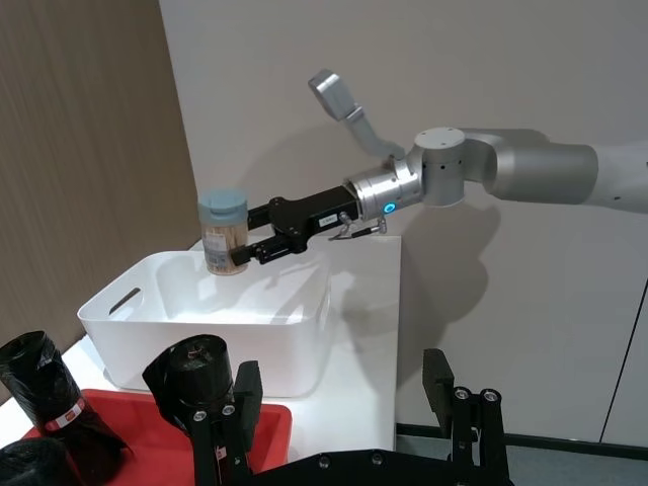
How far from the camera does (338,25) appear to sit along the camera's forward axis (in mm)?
777

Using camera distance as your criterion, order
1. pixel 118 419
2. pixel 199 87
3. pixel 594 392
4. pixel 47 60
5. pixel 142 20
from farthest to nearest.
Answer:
pixel 594 392 → pixel 199 87 → pixel 142 20 → pixel 47 60 → pixel 118 419

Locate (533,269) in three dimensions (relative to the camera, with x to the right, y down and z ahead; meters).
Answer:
(0.484, 0.075, 0.928)

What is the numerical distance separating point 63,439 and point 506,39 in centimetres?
88.6

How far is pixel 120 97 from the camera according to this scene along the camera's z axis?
708 millimetres

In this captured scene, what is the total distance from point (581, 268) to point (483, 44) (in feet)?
1.800

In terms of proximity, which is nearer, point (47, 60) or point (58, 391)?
point (58, 391)

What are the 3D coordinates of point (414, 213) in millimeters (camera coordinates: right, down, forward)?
(202, -56, 910)

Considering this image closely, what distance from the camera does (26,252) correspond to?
0.537 metres

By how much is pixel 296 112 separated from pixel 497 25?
42.1 cm

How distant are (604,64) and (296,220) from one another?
0.701m

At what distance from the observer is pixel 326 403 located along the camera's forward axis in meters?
0.473

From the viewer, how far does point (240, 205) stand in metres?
0.401

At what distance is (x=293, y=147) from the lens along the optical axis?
885 millimetres

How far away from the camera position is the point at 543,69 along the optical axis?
755mm

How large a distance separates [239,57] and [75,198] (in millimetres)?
435

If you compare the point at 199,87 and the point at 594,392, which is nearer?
the point at 199,87

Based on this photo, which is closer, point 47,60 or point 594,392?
point 47,60

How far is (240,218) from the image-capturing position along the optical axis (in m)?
0.406

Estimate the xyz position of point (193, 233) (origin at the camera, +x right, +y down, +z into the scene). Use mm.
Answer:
(-319, -11, 963)

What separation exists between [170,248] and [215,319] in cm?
30.3

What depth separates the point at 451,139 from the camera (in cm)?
45.1

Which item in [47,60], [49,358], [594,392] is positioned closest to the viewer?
[49,358]
